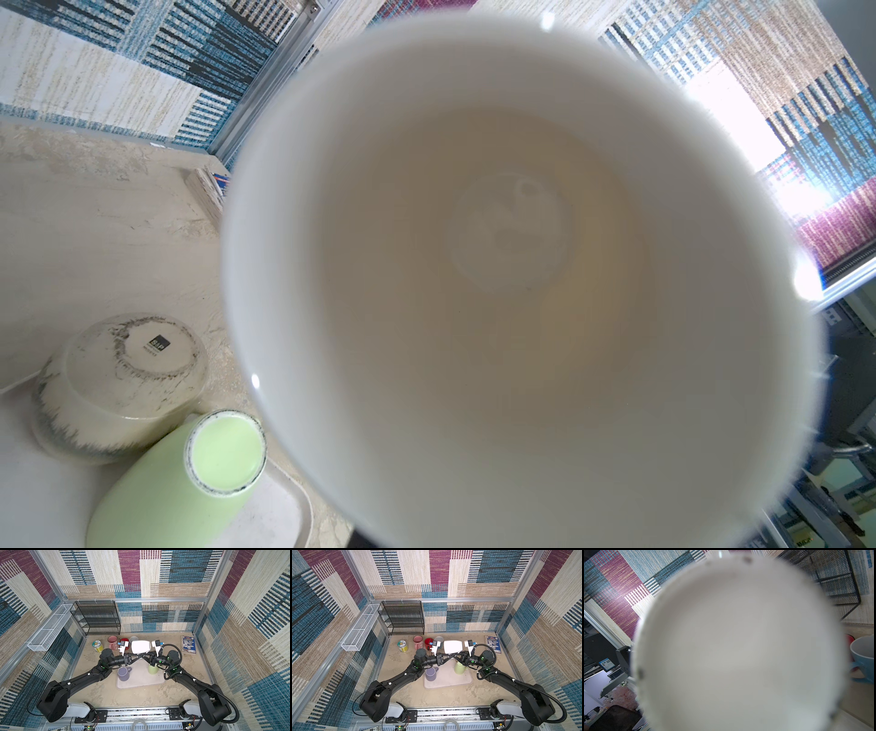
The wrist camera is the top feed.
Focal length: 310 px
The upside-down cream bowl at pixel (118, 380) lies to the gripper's left.
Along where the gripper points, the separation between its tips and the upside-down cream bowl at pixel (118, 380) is 9.7 centimetres.
